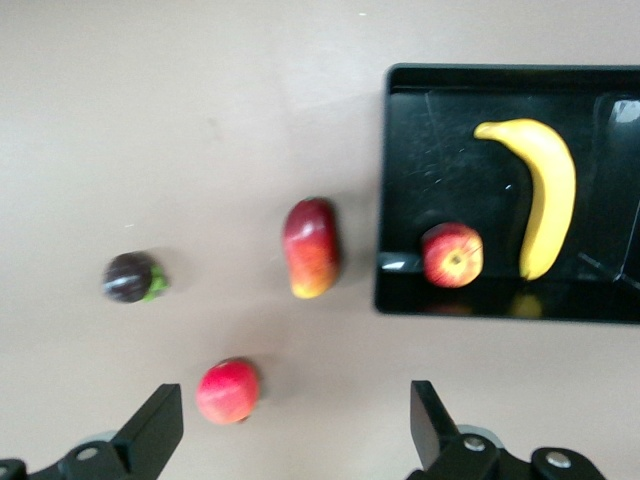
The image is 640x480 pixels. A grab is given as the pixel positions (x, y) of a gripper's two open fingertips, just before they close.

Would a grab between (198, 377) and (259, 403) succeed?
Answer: Yes

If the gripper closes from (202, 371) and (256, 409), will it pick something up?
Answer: Yes

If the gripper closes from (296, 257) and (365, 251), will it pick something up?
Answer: No

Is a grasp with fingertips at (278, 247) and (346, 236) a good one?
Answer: Yes

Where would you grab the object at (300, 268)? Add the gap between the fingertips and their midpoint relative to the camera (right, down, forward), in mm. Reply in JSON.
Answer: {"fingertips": [[278, 251], [347, 242]], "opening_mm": 83, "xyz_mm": [-12, 3, 465]}

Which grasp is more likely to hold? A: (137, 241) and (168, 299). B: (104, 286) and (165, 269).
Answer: B

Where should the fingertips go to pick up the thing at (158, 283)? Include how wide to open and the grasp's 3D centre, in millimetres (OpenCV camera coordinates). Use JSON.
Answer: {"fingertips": [[112, 250], [154, 304]], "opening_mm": 85, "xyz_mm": [-242, 43, 494]}

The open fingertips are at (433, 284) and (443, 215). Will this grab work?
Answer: No

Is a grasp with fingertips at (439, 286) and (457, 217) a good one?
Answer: No

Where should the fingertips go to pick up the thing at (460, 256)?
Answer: [[411, 250], [485, 255]]

